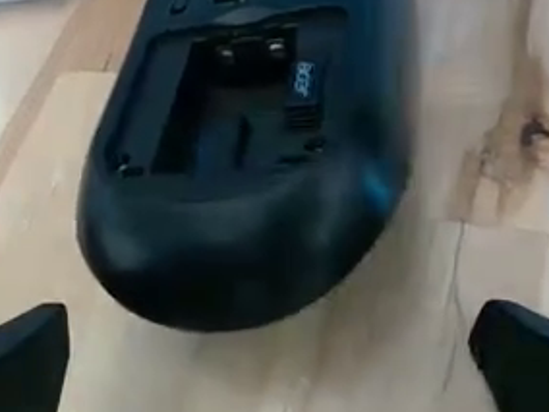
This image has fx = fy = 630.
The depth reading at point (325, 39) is 12.1 centimeters.
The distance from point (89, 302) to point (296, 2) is 8.0 centimeters.
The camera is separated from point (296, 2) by 12.7 centimeters.
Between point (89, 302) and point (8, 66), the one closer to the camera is point (89, 302).
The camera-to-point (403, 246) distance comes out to 13.0 centimeters.
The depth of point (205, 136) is 12.2 centimeters.
